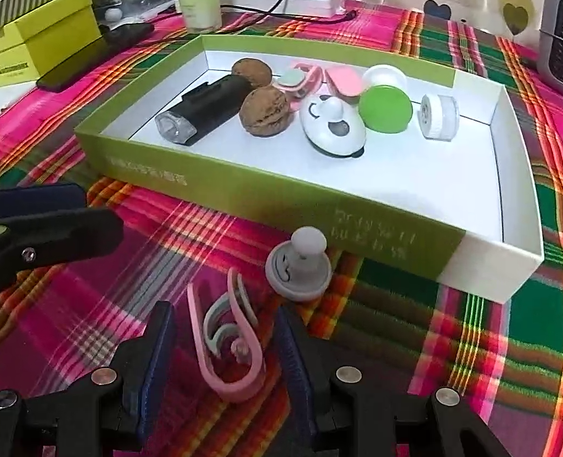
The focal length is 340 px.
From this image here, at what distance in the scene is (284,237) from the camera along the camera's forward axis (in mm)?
155

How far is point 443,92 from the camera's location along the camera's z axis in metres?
0.203

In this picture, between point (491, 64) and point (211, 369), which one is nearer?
point (211, 369)

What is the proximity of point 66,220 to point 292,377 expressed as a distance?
8.8 centimetres

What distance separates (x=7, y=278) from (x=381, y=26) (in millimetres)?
430

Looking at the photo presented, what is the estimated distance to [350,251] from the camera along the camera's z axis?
0.479ft

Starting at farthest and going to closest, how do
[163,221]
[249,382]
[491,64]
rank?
[491,64], [163,221], [249,382]

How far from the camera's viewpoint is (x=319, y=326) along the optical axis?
0.127 meters

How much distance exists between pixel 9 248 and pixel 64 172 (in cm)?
14.6

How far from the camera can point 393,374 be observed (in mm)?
114

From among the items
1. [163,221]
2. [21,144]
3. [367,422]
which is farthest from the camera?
[21,144]

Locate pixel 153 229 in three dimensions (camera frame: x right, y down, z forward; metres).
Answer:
(-0.064, 0.000, 0.161)

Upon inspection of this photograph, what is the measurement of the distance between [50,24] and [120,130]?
0.318 meters

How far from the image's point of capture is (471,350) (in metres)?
0.115

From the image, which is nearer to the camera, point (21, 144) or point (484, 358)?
point (484, 358)

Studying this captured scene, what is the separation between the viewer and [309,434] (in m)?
0.068

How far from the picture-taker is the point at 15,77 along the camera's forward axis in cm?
34.2

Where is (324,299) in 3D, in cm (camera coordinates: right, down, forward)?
(1.8, 2.8, 13.5)

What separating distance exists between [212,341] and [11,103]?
0.422 metres

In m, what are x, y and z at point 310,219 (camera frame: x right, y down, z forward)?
(0.012, -0.004, 0.140)

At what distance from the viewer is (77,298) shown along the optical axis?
136 mm

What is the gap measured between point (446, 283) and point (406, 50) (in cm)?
26.6

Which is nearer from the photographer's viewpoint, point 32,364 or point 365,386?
point 365,386
